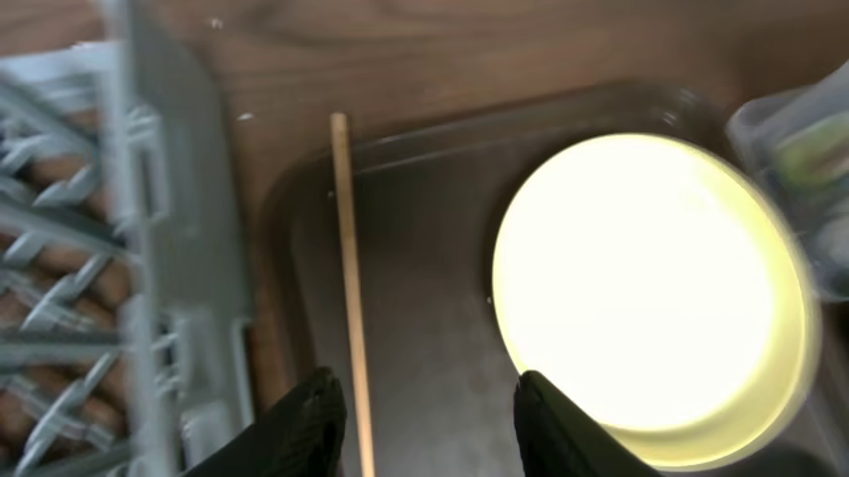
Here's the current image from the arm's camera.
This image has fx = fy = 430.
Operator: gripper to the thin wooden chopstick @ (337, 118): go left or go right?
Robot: left
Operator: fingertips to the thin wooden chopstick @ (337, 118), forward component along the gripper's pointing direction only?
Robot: 20.4 cm
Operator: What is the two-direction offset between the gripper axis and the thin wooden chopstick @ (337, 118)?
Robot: left 5.6 cm and up 2.1 cm
